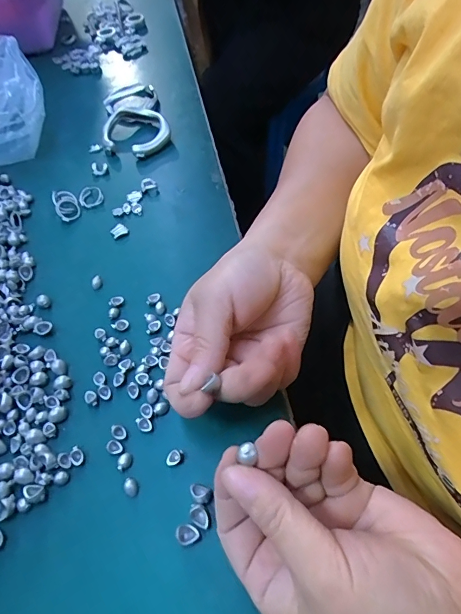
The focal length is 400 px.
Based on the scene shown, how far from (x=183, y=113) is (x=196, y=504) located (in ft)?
1.257

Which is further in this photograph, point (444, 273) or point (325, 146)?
point (325, 146)

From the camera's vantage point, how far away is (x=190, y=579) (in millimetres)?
209

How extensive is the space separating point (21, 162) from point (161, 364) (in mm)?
289

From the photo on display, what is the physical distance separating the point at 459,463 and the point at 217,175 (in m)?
0.303

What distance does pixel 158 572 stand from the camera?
0.211 m

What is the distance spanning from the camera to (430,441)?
0.615 ft

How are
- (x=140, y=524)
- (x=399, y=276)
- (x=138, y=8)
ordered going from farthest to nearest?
(x=138, y=8) → (x=140, y=524) → (x=399, y=276)

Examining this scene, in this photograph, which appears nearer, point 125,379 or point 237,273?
point 237,273

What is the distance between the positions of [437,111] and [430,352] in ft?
0.337

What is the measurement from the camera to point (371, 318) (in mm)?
224

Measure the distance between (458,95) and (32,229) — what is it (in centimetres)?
33.7

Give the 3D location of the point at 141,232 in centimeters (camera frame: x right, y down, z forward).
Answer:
(-7.8, -6.5, 35.1)

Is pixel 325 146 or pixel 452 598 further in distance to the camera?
pixel 325 146

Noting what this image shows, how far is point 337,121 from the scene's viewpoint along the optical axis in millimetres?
314

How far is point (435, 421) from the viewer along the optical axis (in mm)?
183

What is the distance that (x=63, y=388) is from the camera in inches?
10.55

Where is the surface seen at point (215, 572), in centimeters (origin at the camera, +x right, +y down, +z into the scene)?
(-0.8, 13.8, 21.0)

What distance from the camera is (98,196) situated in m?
0.372

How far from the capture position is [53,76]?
489mm

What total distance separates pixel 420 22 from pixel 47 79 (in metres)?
0.458

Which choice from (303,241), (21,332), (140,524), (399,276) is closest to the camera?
(399,276)

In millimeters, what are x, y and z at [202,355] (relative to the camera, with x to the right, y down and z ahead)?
(-15, 26, 216)
